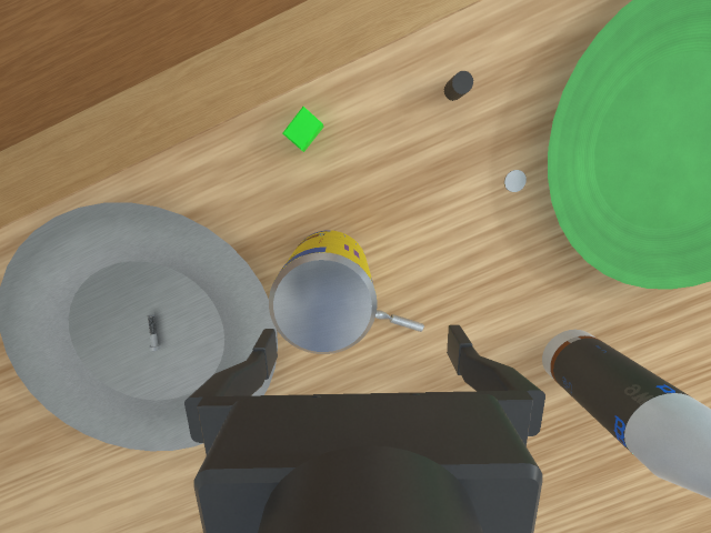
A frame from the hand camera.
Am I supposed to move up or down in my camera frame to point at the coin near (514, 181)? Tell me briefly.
Up, in the image.
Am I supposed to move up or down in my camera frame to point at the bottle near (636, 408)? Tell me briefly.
Down, in the image.
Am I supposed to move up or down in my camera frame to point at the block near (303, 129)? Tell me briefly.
Up, in the image.
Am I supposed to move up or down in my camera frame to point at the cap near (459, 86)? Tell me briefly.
Up, in the image.
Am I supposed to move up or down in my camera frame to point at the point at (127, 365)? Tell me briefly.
Down, in the image.
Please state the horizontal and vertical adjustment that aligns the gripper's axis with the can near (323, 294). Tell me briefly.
2.4 cm left and 0.8 cm up should do it.
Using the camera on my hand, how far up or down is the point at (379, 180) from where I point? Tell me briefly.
Looks like 7.7 cm up.
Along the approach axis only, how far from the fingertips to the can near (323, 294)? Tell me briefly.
I'd say 4.9 cm.
